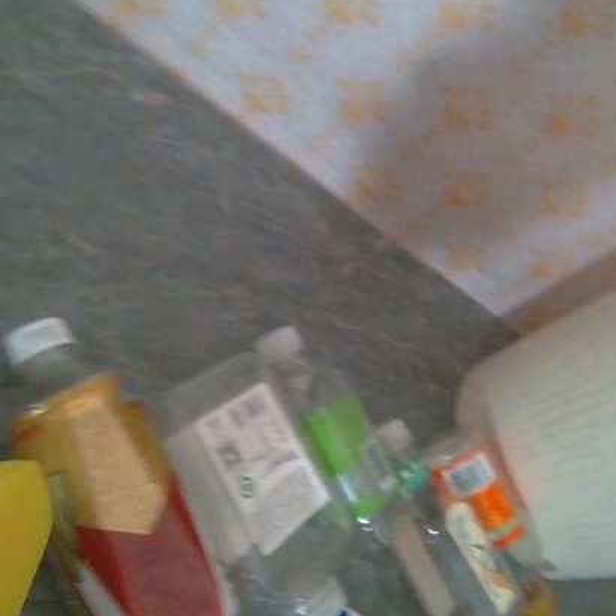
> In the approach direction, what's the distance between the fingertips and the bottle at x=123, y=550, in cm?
11.4
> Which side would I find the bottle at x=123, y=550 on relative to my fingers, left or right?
left
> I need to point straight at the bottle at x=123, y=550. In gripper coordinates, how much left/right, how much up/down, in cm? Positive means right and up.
-9.8, -16.8
